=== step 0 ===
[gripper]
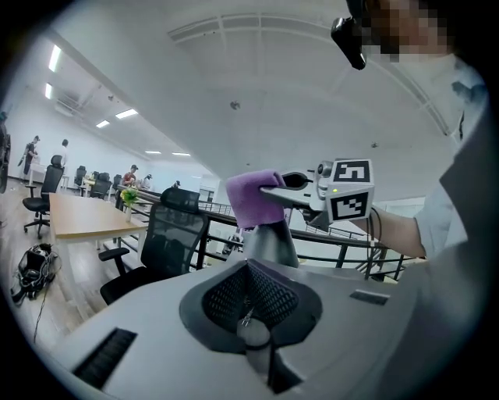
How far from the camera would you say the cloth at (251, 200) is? about 0.24 m
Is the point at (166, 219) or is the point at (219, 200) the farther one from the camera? the point at (219, 200)
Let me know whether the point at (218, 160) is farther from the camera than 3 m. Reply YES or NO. YES
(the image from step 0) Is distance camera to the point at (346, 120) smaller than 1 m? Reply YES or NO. NO
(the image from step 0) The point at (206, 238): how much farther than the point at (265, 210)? about 0.81 m
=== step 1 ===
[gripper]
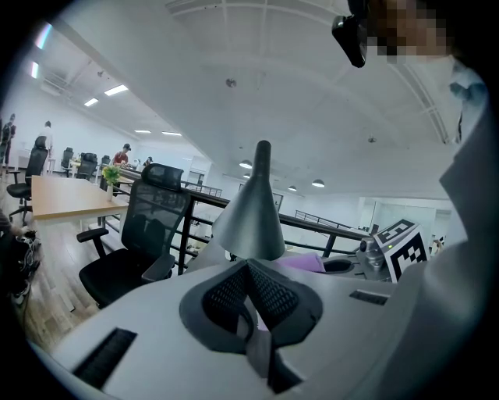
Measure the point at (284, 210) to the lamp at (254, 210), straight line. about 7.89 m
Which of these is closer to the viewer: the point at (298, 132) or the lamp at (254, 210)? the lamp at (254, 210)
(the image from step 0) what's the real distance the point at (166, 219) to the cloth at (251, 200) about 0.88 m
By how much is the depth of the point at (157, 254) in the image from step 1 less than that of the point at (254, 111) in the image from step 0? 1.65 m
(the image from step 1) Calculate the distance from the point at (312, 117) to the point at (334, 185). about 4.48 m
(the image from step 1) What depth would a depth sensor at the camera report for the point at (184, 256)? about 0.99 m
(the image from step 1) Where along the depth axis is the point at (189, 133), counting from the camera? about 2.74 m
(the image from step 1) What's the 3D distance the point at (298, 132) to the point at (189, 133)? about 3.07 m
